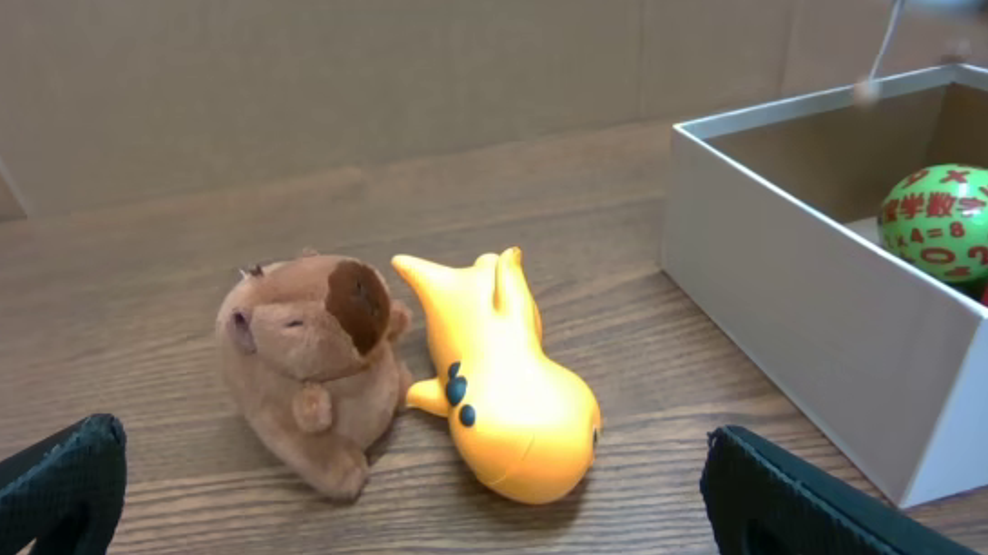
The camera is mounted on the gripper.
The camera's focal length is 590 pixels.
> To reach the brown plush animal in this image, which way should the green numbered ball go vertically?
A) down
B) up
A
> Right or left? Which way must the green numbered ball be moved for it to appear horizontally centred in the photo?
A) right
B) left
B
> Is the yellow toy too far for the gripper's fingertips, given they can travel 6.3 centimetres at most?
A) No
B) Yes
B
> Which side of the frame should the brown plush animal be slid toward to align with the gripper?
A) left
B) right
B
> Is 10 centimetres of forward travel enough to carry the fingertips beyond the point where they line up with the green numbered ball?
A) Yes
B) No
B
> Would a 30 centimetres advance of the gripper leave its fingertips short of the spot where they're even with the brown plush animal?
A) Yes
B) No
B
